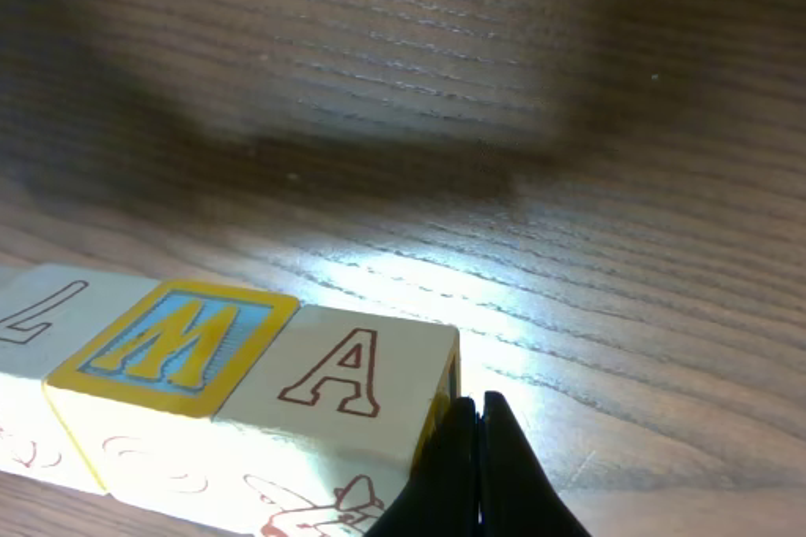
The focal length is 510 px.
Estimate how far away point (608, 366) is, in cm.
14.8
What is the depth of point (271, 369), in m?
0.09
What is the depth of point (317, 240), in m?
0.15
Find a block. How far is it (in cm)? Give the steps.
Pixel: (36, 318)
Endpoints: (17, 472), (67, 266)
Size in pixels = √((67 − 17)² + (472 − 266)²) = 212 px
Actual size ≈ 4.5 cm
Depth = focal length × actual size ÷ size in pixels = 510 × 4.5 ÷ 212 = 10.8 cm
